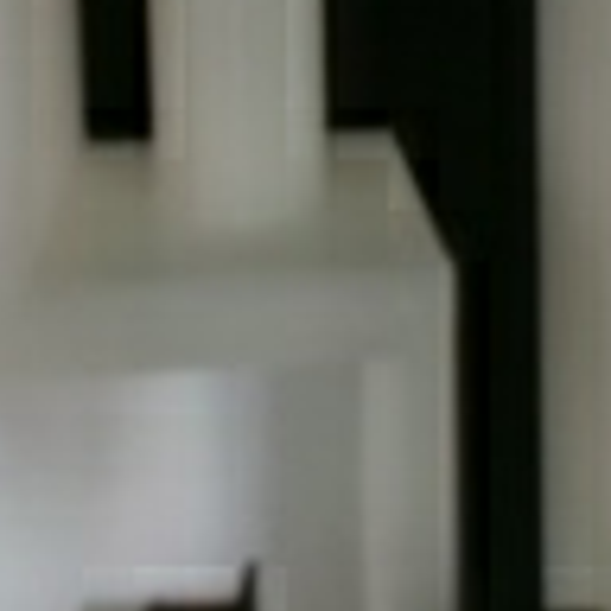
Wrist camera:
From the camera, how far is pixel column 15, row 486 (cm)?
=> Somewhere near 10.3 centimeters.
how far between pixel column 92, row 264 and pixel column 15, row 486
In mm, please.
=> I'd say 33 millimeters.
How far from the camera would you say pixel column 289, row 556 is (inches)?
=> Pixel column 289, row 556 sits about 4.2 inches away.
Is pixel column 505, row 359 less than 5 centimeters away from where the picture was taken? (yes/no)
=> no
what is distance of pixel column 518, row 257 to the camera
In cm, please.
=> I'd say 10.2 centimeters.
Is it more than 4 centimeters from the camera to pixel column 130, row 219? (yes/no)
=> yes
